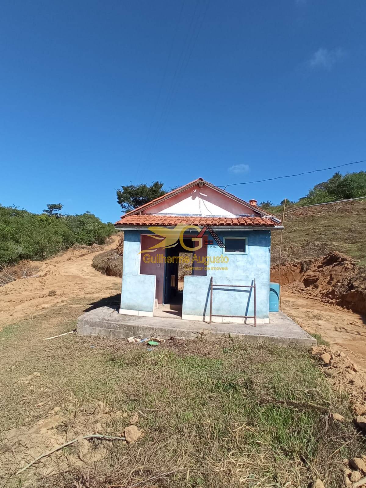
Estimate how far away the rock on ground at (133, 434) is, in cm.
323.6
